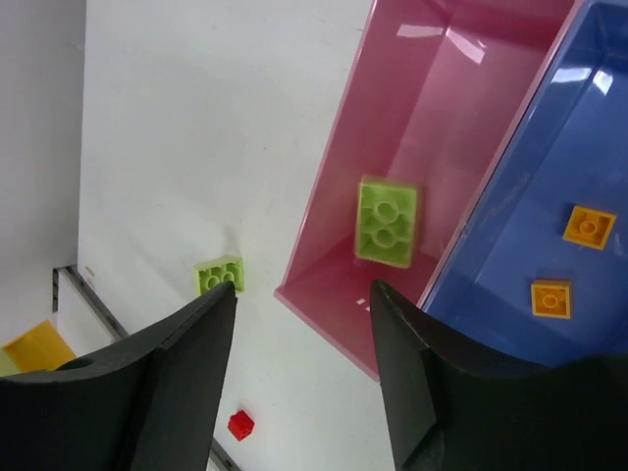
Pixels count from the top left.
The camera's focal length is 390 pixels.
Query: Please compute the straight-line distance between pixel 561,37 and pixel 63,211. Give it in m.
Result: approximately 0.71 m
Query: Which of pixel 56,87 and pixel 316,86 is the camera farther from?
Result: pixel 56,87
Query: Estimate depth: pixel 148,107. Give it in m.
Result: approximately 0.40 m
Query: Guess how far pixel 63,211 is from the lens. Give it in m.
Result: approximately 0.63 m
Query: Which of these two is further from the camera: pixel 561,37, pixel 417,414?
Result: pixel 561,37
Query: Is the separation between pixel 445,16 and the camera under 0.15 m?
Result: no
